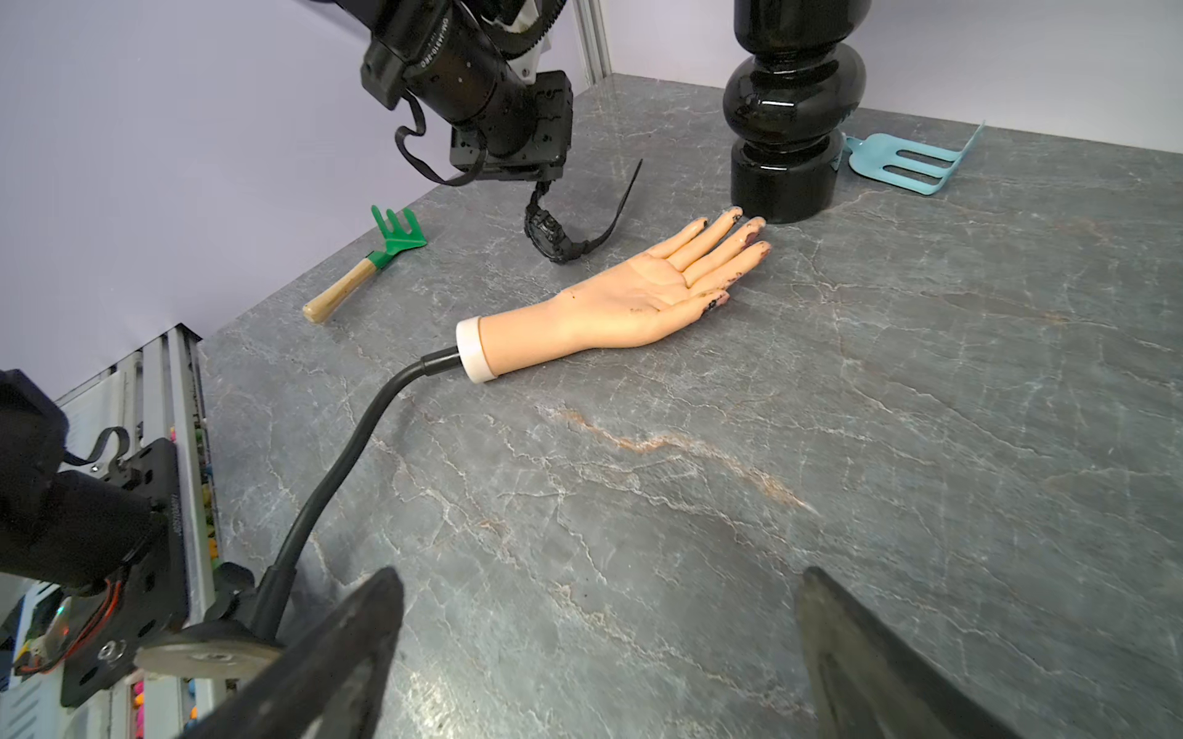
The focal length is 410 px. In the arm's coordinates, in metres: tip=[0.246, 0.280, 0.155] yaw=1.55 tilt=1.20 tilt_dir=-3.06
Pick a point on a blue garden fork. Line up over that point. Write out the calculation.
Blue garden fork: pixel (908, 163)
Where the gripper would land: (668, 678)
Error right in the image ≈ 0.254 m
Error up in the image ≈ 0.348 m
Image right, in the arm's axes = (cos(yaw), sin(yaw)) = (cos(1.55), sin(1.55)) = (0.021, 1.000)
Image up, in the arm's axes = (-sin(yaw), cos(yaw)) = (-1.000, 0.021)
Move = error right · image right + error up · image up = 0.254 · (0.021, 1.000) + 0.348 · (-1.000, 0.021) = (-0.343, 0.261) m
Target = tip + move = (0.246, 0.280) + (-0.343, 0.261) = (-0.097, 0.541) m
Distance to move = √((-0.343)² + 0.261²) = 0.431 m
Lined up already (within 0.02 m)? 0.431 ≥ 0.02, so no
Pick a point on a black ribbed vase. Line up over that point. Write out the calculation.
Black ribbed vase: pixel (787, 127)
Where the gripper would land: (668, 678)
Error right in the image ≈ 0.133 m
Error up in the image ≈ 0.309 m
Image right, in the arm's axes = (cos(yaw), sin(yaw)) = (cos(1.55), sin(1.55)) = (0.021, 1.000)
Image up, in the arm's axes = (-sin(yaw), cos(yaw)) = (-1.000, 0.021)
Move = error right · image right + error up · image up = 0.133 · (0.021, 1.000) + 0.309 · (-1.000, 0.021) = (-0.306, 0.139) m
Target = tip + move = (0.246, 0.280) + (-0.306, 0.139) = (-0.060, 0.419) m
Distance to move = √((-0.306)² + 0.139²) = 0.336 m
Lined up already (within 0.02 m)? 0.336 ≥ 0.02, so no
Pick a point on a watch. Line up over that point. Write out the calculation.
Watch: pixel (551, 236)
Where the gripper would land: (668, 678)
Error right in the image ≈ -0.067 m
Error up in the image ≈ 0.298 m
Image right, in the arm's axes = (cos(yaw), sin(yaw)) = (cos(1.55), sin(1.55)) = (0.021, 1.000)
Image up, in the arm's axes = (-sin(yaw), cos(yaw)) = (-1.000, 0.021)
Move = error right · image right + error up · image up = -0.067 · (0.021, 1.000) + 0.298 · (-1.000, 0.021) = (-0.299, -0.061) m
Target = tip + move = (0.246, 0.280) + (-0.299, -0.061) = (-0.053, 0.219) m
Distance to move = √((-0.299)² + (-0.061)²) = 0.305 m
Lined up already (within 0.02 m)? 0.305 ≥ 0.02, so no
